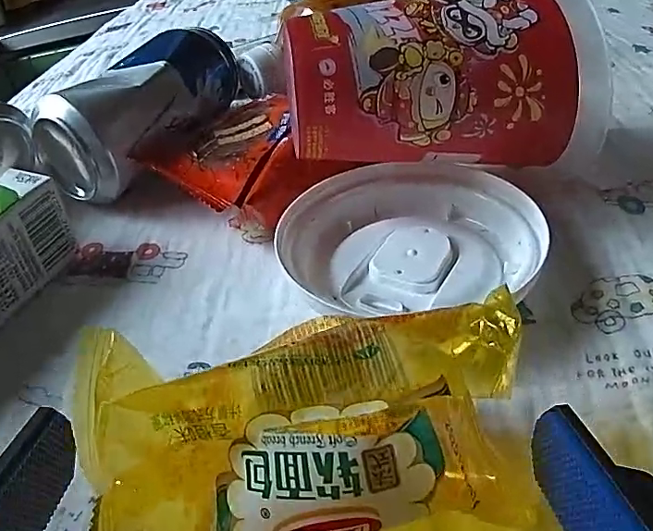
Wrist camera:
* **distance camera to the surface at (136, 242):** 24.6 centimeters
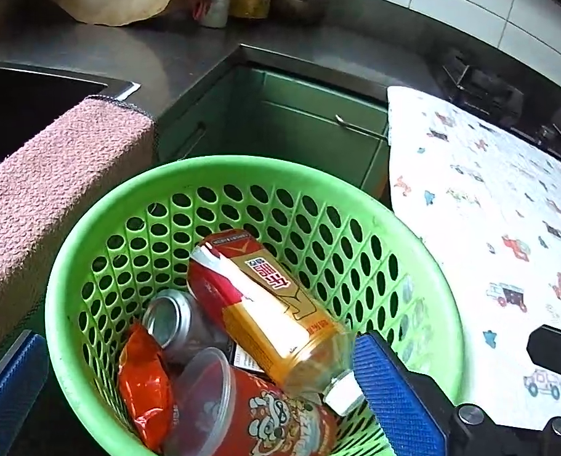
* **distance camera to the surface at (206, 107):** 60.3 centimeters
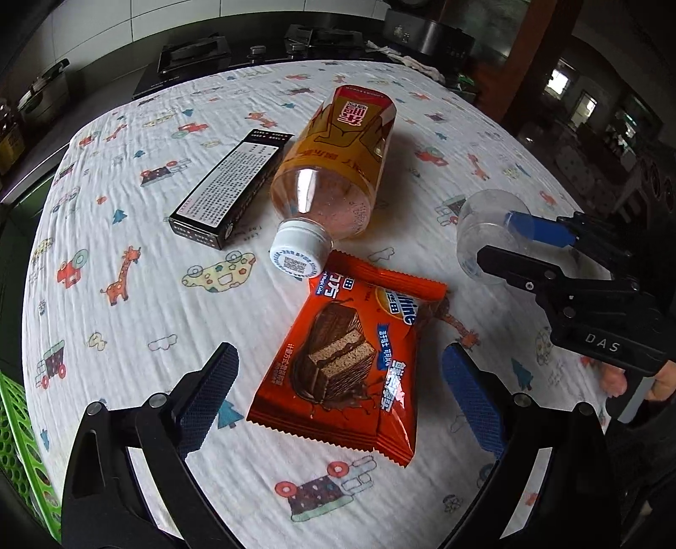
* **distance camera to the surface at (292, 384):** 11.2 centimeters
